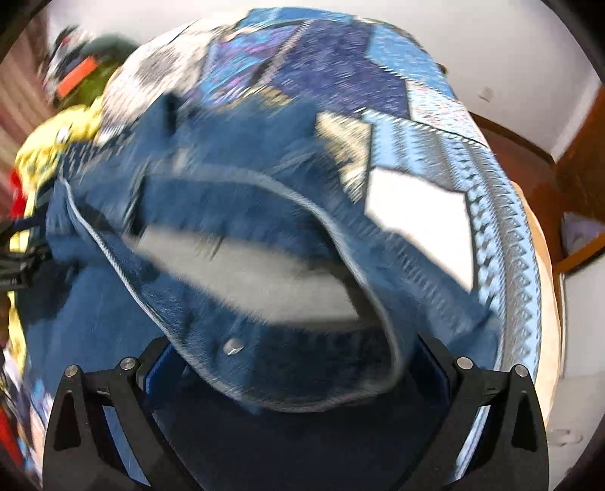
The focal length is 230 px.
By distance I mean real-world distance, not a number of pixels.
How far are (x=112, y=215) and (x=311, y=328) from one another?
16.4 centimetres

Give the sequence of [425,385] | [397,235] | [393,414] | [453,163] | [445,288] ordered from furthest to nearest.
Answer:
[453,163] → [397,235] → [445,288] → [393,414] → [425,385]

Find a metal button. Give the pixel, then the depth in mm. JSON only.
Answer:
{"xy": [232, 345], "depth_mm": 104}

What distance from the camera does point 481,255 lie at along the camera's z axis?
136mm

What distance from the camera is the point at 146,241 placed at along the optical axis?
134 mm

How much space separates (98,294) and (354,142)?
0.26m

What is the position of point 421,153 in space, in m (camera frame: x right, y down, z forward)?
(0.130, -0.100, 0.200)

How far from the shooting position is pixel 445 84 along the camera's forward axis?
311 millimetres

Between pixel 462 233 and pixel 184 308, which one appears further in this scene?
pixel 462 233

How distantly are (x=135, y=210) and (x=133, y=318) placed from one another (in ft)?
0.25

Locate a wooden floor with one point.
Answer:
(529, 165)

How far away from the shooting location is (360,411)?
100 mm

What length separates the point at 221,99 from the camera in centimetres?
24.1

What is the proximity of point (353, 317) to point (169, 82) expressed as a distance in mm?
503

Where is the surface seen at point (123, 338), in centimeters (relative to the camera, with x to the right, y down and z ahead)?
(-11.0, 5.6, 11.3)

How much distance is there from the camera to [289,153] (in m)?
0.14

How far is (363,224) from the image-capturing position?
0.14 metres

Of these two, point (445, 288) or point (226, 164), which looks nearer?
point (445, 288)

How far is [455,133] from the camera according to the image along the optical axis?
0.23m
